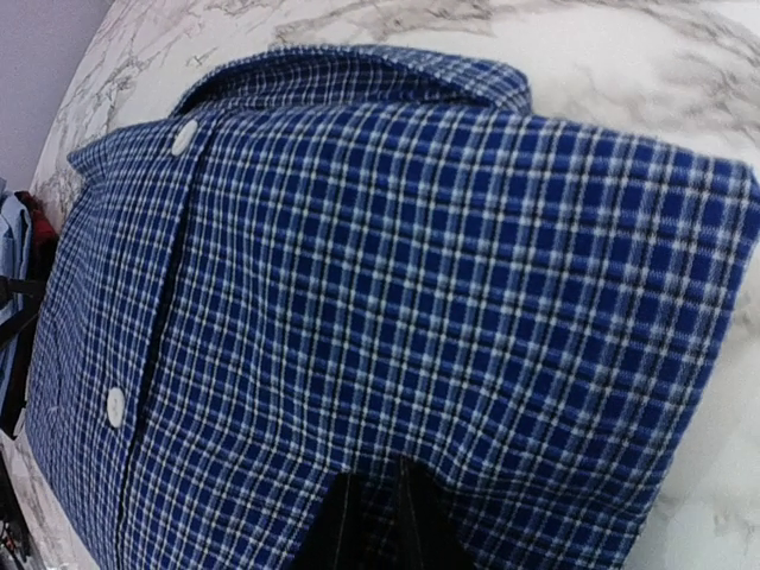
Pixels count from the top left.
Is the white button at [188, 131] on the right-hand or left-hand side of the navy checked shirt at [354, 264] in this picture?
left
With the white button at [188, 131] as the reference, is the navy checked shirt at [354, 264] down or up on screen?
down
